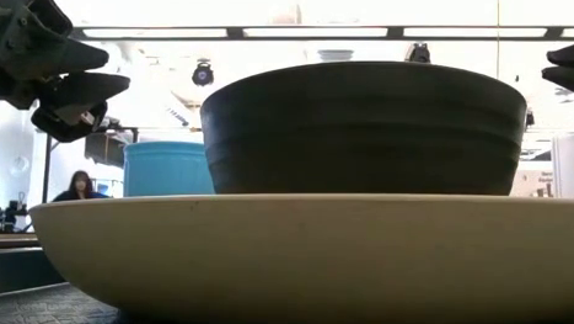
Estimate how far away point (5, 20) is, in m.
0.320
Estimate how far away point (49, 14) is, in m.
0.388
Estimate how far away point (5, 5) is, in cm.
36.4
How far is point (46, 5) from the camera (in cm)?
38.1
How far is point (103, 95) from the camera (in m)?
0.368
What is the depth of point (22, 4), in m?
0.364
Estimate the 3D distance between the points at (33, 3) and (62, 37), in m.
0.040
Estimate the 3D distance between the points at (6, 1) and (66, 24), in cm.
5.0
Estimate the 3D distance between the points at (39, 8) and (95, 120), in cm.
11.5
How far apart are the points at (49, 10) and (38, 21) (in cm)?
1.5
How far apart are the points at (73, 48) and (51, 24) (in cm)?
9.0
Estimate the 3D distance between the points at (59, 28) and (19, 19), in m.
0.079
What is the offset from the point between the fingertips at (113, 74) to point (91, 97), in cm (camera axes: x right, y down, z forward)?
-2.7, 1.8, 1.2
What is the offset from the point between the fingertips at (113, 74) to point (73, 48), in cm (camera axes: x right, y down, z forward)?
-2.4, -1.7, -1.8
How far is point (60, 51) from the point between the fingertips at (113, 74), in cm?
4.1
